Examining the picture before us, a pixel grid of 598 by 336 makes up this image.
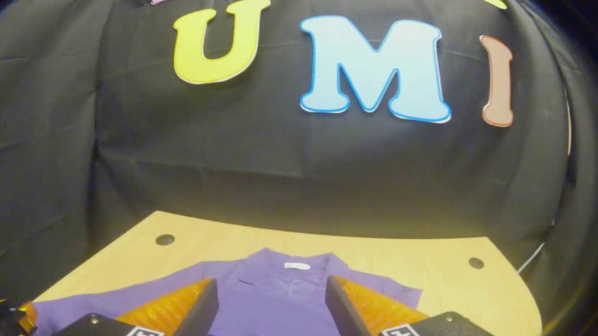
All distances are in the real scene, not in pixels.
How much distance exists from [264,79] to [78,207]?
102.0 centimetres

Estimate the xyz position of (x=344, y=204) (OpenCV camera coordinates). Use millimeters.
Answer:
(117, 105, 571)

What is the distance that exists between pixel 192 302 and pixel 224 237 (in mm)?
493

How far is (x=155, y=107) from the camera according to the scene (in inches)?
22.57

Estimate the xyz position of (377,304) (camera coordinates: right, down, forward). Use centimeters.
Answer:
(4.6, 8.2, 10.0)

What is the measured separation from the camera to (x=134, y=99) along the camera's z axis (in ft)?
1.91

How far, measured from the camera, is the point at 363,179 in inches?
21.40

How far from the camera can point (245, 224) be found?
2.058 feet

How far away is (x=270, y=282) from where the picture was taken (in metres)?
0.40

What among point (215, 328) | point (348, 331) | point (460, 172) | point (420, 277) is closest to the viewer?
point (348, 331)

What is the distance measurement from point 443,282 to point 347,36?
2.204 ft

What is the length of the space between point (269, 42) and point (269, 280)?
61.8 centimetres

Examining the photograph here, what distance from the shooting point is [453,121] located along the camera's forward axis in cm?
46.4

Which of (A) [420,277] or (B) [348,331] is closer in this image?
(B) [348,331]

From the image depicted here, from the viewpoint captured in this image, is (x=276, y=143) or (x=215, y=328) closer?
(x=215, y=328)

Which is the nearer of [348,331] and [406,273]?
[348,331]

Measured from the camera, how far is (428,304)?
12.72 inches

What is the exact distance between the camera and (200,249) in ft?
1.61

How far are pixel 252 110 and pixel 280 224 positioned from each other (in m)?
0.35

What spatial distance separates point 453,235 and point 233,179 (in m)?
0.69

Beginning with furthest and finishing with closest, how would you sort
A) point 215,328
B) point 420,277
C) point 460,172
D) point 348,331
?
point 460,172 → point 420,277 → point 215,328 → point 348,331

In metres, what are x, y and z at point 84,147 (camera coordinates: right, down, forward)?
(-0.963, -0.132, 0.702)

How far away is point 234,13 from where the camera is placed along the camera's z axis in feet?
1.52
